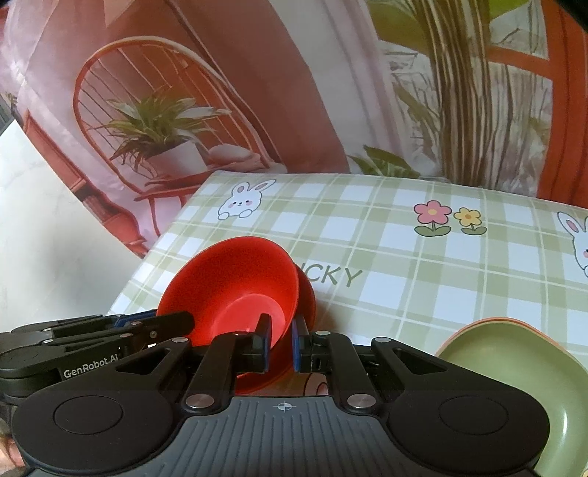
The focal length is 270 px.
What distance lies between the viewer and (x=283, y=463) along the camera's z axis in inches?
1.52

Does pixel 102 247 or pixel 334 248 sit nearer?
pixel 334 248

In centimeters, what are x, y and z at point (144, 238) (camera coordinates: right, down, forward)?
(-43.4, -5.7, 79.2)

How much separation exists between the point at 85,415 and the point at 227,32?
36.4cm

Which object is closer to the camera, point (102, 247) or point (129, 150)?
point (129, 150)

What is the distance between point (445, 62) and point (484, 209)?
16.1 cm

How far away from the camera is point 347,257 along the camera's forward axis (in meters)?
0.265

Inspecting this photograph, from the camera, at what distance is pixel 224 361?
0.245 feet

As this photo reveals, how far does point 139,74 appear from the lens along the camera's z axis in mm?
316

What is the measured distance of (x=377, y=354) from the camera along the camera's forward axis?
0.270 ft

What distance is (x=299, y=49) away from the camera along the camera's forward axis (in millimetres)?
247

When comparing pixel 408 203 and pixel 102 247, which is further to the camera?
pixel 102 247

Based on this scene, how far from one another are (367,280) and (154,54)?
0.405 metres

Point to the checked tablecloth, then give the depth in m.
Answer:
(386, 264), 0.242 m

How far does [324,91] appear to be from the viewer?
0.291 metres

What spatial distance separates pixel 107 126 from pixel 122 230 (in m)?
0.442

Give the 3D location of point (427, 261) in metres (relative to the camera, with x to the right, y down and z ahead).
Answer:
(0.131, 0.005, 0.226)

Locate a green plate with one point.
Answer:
(515, 371)

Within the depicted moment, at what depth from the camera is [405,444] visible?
0.040 metres
